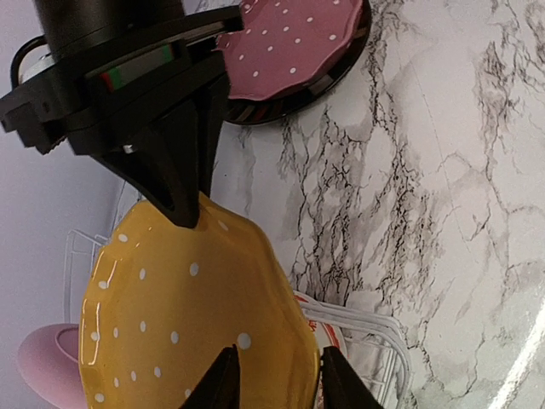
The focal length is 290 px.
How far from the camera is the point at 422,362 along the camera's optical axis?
18.5 centimetres

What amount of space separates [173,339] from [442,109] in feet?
0.85

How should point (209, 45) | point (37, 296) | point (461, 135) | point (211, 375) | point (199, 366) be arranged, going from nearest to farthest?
point (211, 375)
point (209, 45)
point (199, 366)
point (461, 135)
point (37, 296)

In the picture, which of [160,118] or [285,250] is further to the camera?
[285,250]

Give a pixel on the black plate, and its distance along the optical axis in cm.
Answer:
[280,111], 26.3 cm

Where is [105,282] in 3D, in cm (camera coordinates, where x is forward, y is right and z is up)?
(17.8, -12.5, -5.2)

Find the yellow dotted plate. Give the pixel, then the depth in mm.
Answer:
(188,315), 135 mm

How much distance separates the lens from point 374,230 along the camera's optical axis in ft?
0.74

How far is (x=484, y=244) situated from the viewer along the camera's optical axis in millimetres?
175

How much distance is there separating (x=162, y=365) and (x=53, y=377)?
0.460 ft

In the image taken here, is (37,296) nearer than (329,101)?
No

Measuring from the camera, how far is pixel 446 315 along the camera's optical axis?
183 mm

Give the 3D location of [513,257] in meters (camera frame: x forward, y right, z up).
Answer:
(0.161, 0.174, -0.035)

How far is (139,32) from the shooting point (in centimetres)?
6.6

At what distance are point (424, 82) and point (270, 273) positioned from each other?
0.22 meters

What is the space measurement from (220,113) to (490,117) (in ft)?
0.69

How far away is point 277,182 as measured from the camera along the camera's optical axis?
28.3cm

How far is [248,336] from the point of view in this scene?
11.2 cm

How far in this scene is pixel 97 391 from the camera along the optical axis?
0.15 m
